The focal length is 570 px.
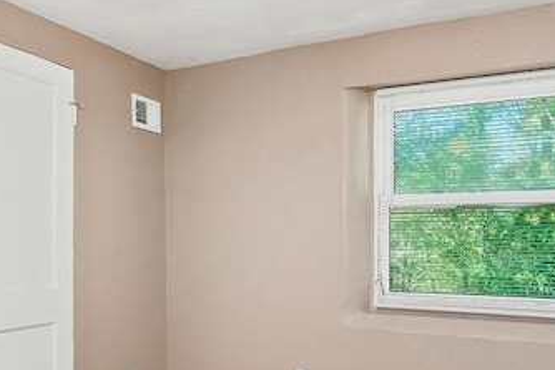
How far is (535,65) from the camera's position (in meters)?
2.72

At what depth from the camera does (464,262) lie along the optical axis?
9.69ft

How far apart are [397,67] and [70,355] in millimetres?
2201

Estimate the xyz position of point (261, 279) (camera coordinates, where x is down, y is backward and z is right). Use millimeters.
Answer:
(547, -3232, -90)

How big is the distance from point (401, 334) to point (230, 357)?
3.41 ft

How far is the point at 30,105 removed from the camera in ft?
8.78

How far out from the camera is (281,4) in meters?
2.65

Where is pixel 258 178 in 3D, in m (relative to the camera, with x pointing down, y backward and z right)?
(-0.03, -3.29, -0.11)

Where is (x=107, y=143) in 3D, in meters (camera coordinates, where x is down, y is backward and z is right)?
(-0.22, -3.12, -0.92)

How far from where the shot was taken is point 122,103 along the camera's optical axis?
325 cm

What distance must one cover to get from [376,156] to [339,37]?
2.20 ft

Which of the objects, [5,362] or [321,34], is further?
[321,34]

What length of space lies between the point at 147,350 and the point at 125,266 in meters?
0.54

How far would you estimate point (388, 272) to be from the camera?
3.16m

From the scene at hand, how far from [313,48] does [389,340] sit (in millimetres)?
1622

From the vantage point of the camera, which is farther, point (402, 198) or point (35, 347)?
point (402, 198)

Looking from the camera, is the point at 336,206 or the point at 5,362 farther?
the point at 336,206

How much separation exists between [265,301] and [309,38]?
1462 mm

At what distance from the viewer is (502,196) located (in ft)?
9.35

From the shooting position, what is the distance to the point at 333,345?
300 cm

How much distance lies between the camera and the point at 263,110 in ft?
10.9
